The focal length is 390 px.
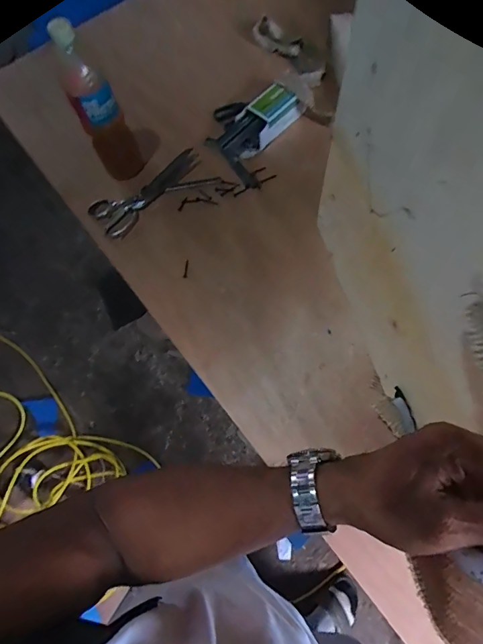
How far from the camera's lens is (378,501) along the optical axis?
0.251 m

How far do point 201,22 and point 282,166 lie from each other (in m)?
0.372

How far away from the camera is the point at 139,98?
68.7 centimetres

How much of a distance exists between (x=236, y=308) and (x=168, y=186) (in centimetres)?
27.4

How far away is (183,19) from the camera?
80.0cm

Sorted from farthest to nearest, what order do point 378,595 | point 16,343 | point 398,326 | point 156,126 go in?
point 16,343 > point 156,126 > point 378,595 > point 398,326

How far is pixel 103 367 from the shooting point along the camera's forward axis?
134.5 cm

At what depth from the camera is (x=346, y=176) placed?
0.542 m

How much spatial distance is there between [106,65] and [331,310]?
1.719ft

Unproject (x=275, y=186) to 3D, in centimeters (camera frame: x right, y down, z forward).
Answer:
(6.6, -26.4, 76.2)

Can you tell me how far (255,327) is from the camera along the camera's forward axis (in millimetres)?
675

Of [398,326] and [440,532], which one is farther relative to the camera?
[398,326]

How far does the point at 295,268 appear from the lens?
709 millimetres

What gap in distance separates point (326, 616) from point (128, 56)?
4.345 feet

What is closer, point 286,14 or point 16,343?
point 286,14

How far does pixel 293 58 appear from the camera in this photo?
2.774 feet

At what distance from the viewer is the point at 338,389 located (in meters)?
0.622

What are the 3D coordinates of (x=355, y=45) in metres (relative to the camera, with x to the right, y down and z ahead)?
(0.117, -0.283, 0.400)

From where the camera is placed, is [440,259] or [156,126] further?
[156,126]

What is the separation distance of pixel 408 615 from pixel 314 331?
1.440ft

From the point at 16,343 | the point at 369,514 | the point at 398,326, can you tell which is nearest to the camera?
the point at 369,514

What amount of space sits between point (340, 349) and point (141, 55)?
610 mm

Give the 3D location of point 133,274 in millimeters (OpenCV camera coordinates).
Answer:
(-191, -85, 693)
